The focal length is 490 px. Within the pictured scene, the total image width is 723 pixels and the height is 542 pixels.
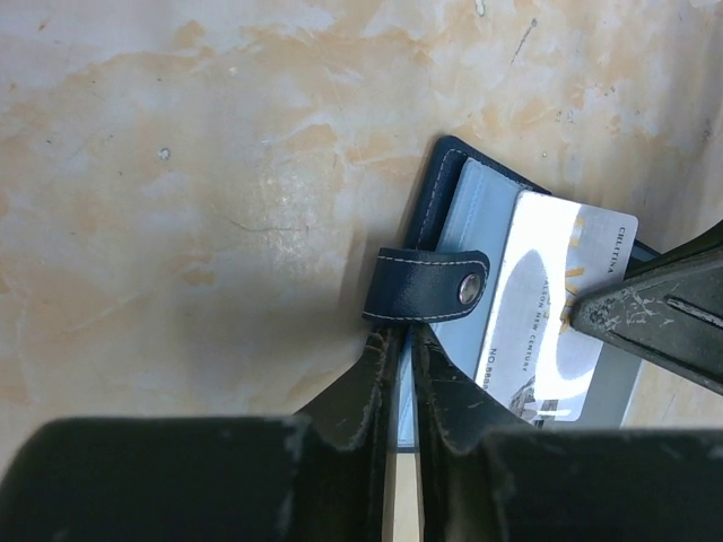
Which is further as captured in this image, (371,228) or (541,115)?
(541,115)

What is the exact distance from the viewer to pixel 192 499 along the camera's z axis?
3.2 centimetres

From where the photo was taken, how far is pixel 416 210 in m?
0.149

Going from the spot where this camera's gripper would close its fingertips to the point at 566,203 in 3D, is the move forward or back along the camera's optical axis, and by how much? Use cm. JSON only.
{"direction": "forward", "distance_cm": 2.2}

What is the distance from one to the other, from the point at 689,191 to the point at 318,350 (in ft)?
0.709

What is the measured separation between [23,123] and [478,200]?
0.381 feet

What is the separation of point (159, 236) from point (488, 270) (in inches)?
3.69

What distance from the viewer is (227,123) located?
117 mm

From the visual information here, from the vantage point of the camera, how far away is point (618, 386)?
0.219 meters

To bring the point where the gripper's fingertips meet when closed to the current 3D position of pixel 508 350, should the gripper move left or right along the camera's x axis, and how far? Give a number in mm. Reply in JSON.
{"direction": "right", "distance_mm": 42}

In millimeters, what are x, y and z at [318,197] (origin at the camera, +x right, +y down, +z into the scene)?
(-11, -20, 133)

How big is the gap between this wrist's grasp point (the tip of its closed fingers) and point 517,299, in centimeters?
5.1

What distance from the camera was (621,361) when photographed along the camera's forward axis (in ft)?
0.709

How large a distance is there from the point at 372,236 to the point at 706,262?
126mm

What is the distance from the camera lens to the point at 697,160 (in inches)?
9.30

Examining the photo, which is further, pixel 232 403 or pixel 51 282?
pixel 232 403

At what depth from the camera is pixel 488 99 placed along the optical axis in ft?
0.511

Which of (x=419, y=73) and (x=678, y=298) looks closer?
(x=419, y=73)

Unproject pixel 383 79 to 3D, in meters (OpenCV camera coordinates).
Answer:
(0.006, -0.053, 0.135)

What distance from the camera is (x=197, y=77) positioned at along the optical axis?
11.2cm

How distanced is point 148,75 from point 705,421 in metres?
0.389

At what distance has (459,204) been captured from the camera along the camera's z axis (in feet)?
0.490

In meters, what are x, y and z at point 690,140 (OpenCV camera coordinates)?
(0.164, -0.065, 0.228)

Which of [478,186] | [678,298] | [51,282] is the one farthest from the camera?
[678,298]

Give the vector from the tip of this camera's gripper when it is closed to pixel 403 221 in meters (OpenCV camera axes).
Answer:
(0.000, -0.034, 0.001)

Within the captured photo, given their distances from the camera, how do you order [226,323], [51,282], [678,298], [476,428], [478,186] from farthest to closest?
1. [678,298]
2. [478,186]
3. [226,323]
4. [51,282]
5. [476,428]

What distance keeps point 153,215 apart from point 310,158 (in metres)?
0.041
